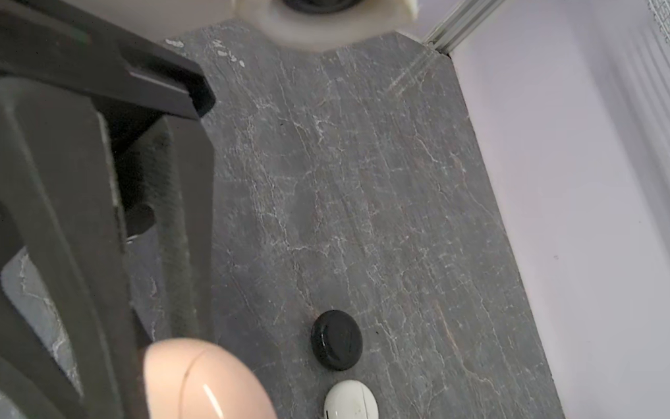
the camera and the spot at <233, 105> less than 0.8 metres apart? True or false?
true
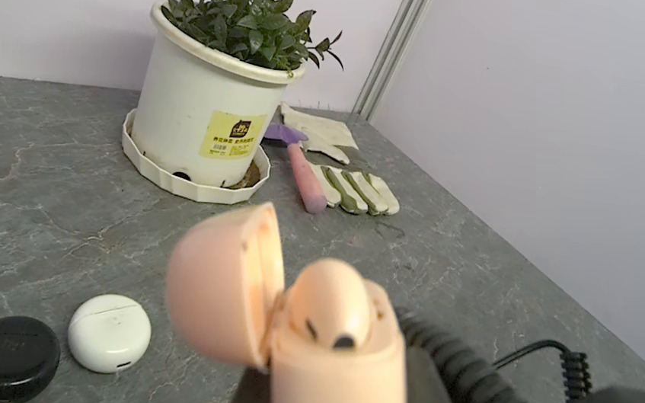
the camera and the spot at <490, 385> less than 0.2 metres apart? True or false?
true
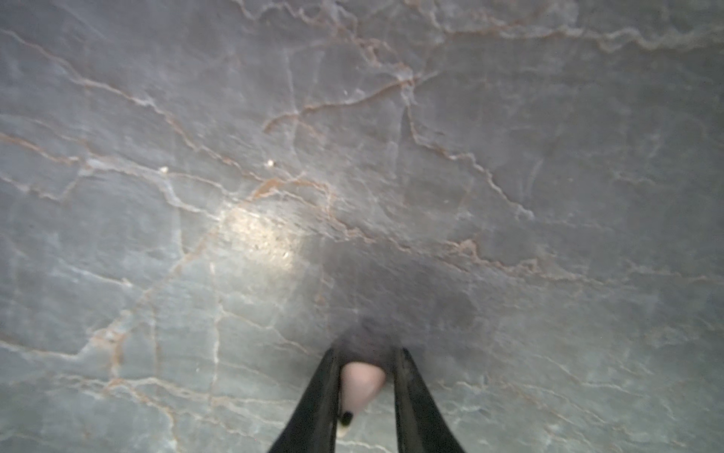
the camera and the spot at <279, 242> less than 0.1 metres apart? True or false?
true
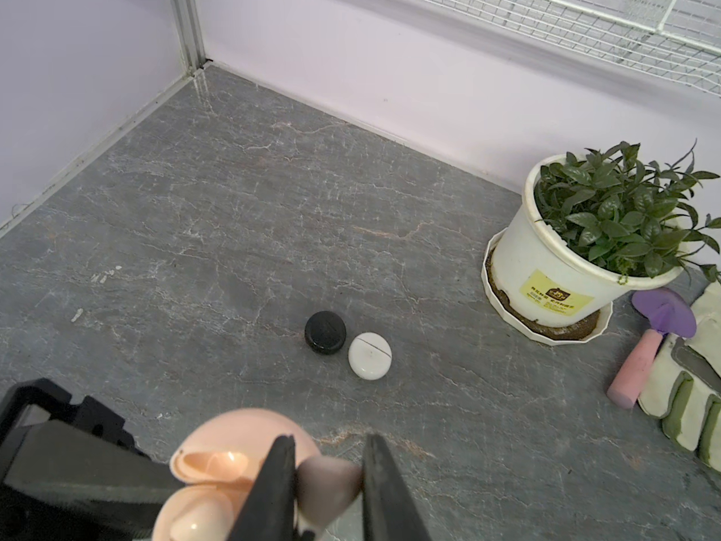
the camera and the spot at <607, 171> less than 0.7 metres apart? True or false?
true
